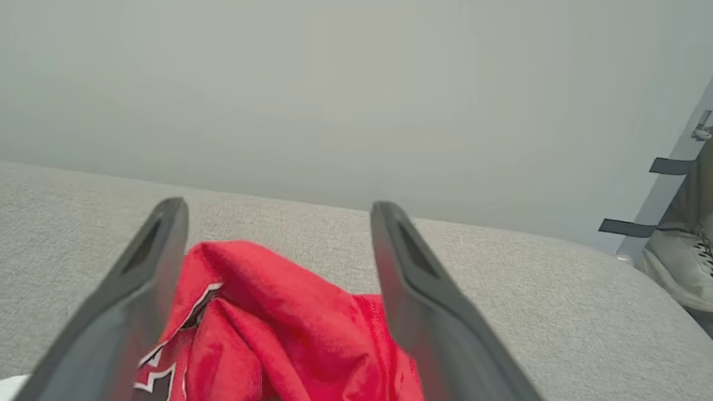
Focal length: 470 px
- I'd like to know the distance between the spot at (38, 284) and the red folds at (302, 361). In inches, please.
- 7.2 inches.
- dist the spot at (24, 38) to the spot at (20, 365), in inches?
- 20.0 inches.
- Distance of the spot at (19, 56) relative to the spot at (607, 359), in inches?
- 28.2 inches.
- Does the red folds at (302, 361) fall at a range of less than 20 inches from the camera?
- Yes.
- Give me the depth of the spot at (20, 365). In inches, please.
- 8.8 inches.
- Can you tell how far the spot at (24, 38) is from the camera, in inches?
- 20.9 inches.
